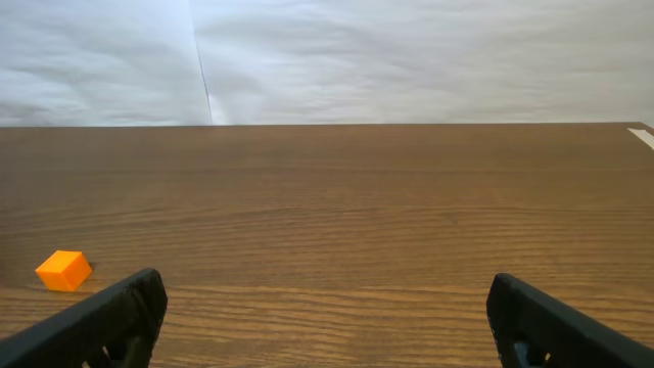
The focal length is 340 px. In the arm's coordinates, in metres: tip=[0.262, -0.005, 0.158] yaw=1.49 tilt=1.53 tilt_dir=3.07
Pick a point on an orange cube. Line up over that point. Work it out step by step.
Orange cube: pixel (62, 270)
Spot straight below the gripper: below the picture
Error right in the picture ~ -0.248 m
Error up in the picture ~ 0.147 m
Picture right, in the arm's axes = (cos(yaw), sin(yaw)) = (cos(1.49), sin(1.49)) = (0.081, 0.997)
Picture up, in the arm's axes = (-sin(yaw), cos(yaw)) = (-0.997, 0.081)
Move = error right * picture right + error up * picture up = -0.248 * (0.081, 0.997) + 0.147 * (-0.997, 0.081) = (-0.167, -0.235) m
Goal = tip + move = (0.262, -0.005) + (-0.167, -0.235) = (0.095, -0.240) m
Length of the move = sqrt((-0.167)**2 + (-0.235)**2) = 0.288 m
Lined up already (within 0.02 m)? 0.288 >= 0.02, so no
